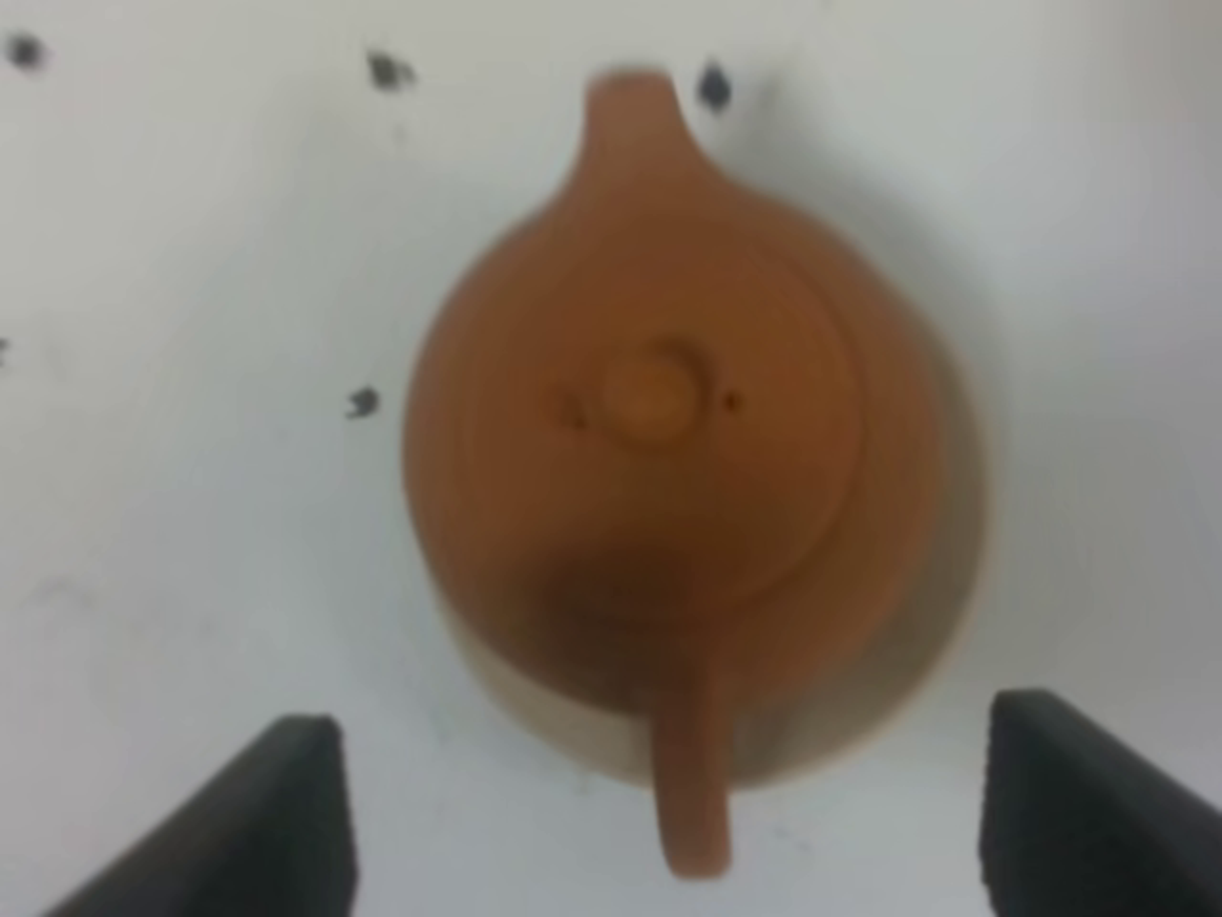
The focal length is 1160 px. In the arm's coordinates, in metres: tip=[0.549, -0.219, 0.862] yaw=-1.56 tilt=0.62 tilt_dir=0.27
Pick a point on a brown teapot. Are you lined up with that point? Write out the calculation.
Brown teapot: at (659, 411)
Spot straight below the gripper: (684, 736)
Gap right in the picture ≈ -0.001 m
Gap up in the picture ≈ 0.045 m
Picture right, in the arm's axes = (cos(yaw), sin(yaw)) = (cos(-1.56), sin(-1.56)) = (0.011, -1.000)
Picture up, in the arm's axes = (-sin(yaw), cos(yaw)) = (1.000, 0.011)
Move = gap right × picture right + gap up × picture up = -0.001 × (0.011, -1.000) + 0.045 × (1.000, 0.011) = (0.045, 0.001) m
New position = tip + move = (0.549, -0.219) + (0.045, 0.001) = (0.594, -0.218) m
Distance to move = √(0.045² + 0.001²) = 0.045 m
Lined up (within 0.02 m)? 0.045 ≥ 0.02, so no
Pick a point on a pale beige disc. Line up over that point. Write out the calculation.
Pale beige disc: at (942, 633)
Spot straight below the gripper: (684, 736)
Gap right in the picture ≈ 0.045 m
Gap up in the picture ≈ 0.018 m
Picture right, in the arm's axes = (cos(yaw), sin(yaw)) = (cos(-1.56), sin(-1.56)) = (0.011, -1.000)
Picture up, in the arm's axes = (-sin(yaw), cos(yaw)) = (1.000, 0.011)
Move = gap right × picture right + gap up × picture up = 0.045 × (0.011, -1.000) + 0.018 × (1.000, 0.011) = (0.018, -0.045) m
New position = tip + move = (0.549, -0.219) + (0.018, -0.045) = (0.567, -0.264) m
Distance to move = √(0.018² + (-0.045)²) = 0.048 m
Lined up already (within 0.02 m)? 0.048 ≥ 0.02, so no
